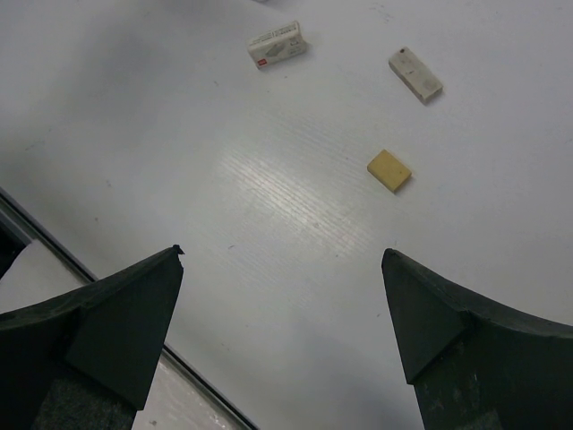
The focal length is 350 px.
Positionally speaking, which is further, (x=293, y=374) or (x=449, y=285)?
(x=293, y=374)

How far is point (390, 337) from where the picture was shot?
28.3cm

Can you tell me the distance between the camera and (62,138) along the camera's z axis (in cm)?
41.0

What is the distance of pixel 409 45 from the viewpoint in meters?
0.331

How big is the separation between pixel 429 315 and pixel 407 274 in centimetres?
2.1

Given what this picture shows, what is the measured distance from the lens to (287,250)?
31.8cm

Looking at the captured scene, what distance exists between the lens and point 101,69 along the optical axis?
0.418 meters

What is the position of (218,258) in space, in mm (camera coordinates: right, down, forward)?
(-71, 43, 332)

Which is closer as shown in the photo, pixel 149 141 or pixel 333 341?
pixel 333 341

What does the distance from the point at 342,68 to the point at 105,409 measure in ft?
1.086

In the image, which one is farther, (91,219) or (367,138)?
(91,219)

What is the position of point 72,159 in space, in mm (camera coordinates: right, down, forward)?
(-254, -61, 400)

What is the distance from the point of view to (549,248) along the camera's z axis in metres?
0.269

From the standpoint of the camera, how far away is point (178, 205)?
1.163 feet

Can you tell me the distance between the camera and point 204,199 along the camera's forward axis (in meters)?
0.349

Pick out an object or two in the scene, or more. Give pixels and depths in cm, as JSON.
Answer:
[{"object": "small beige block", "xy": [389, 170], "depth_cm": 30.0}, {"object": "white table", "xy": [295, 224], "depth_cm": 32.1}]

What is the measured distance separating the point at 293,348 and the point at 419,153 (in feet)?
0.662

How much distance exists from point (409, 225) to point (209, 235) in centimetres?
18.4
